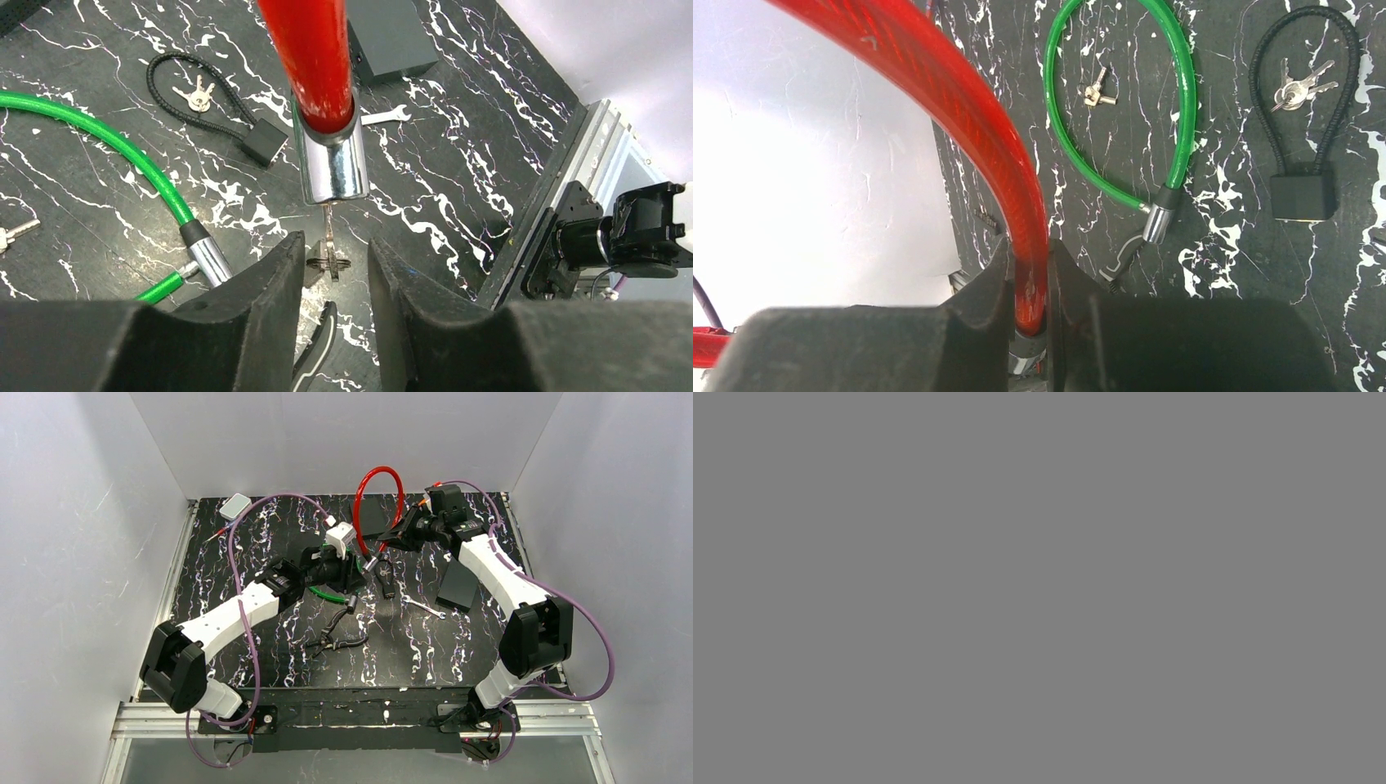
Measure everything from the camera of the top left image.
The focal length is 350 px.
Q: How far from the camera would you say the point at (466, 143) is? Report lengths in m.
A: Looks like 0.448 m.
Q: Who is nearer to the camera, the black white-veined counter located at (457, 164) or the chrome lock barrel located at (331, 167)?
A: It's the chrome lock barrel.
Q: What's the z-distance of the point at (56, 86) from the camera? Report lengths in m.
A: It's roughly 0.284 m from the lens.
Q: Along the viewing direction, how far away is the point at (248, 180)? Report lengths in m.
A: 0.329 m.
Q: Camera distance of the point at (186, 98)? Report lengths in m.
A: I'd say 0.321 m.
Q: Estimate how far from the lens the point at (64, 74) is. Report lengths in m.
A: It's 0.288 m away.
Q: Give me the depth of the point at (178, 69). Report lengths in m.
A: It's about 0.326 m away.
